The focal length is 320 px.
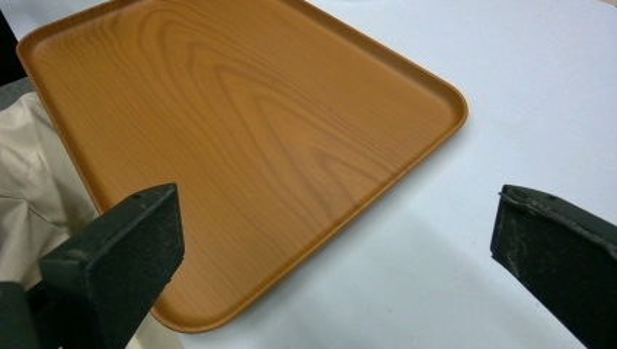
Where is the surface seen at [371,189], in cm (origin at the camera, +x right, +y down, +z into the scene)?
(4.5, 1.0, 21.8)

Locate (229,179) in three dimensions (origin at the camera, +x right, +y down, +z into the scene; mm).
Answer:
(-56, 3, 228)

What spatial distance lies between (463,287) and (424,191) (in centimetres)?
6.6

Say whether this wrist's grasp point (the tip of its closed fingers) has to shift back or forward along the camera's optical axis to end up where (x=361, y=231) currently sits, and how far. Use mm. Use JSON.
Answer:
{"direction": "forward", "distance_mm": 92}

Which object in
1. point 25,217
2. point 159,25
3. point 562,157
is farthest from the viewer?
point 159,25

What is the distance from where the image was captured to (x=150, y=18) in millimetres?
360

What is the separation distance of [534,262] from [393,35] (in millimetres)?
296

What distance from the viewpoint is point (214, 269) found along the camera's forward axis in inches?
7.56

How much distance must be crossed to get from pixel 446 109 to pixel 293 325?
7.87 inches

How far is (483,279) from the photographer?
0.18 metres

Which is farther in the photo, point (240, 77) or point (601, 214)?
point (240, 77)

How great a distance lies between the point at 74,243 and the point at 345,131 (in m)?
0.21

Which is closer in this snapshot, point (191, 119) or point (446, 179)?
point (446, 179)

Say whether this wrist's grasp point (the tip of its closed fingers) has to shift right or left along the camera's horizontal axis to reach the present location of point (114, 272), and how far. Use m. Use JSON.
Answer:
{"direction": "left", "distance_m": 0.047}

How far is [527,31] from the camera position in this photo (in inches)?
12.40

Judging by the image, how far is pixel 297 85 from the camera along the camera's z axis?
28.1 cm

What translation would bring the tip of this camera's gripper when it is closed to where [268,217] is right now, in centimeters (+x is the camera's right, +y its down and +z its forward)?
(-3.5, 2.0, 9.8)

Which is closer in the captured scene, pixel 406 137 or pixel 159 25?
pixel 406 137

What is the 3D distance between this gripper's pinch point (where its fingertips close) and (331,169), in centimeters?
11.7

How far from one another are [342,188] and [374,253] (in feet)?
0.16

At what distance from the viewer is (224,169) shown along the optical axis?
0.23 m

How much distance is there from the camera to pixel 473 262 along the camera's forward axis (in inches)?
7.40

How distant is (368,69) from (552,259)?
9.69 inches

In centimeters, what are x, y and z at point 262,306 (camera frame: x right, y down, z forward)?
(-2.6, 7.5, 18.1)

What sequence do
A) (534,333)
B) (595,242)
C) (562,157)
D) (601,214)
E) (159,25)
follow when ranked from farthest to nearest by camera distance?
(159,25)
(562,157)
(601,214)
(534,333)
(595,242)

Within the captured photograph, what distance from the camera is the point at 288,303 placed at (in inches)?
7.15

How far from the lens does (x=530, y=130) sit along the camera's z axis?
24.3 centimetres
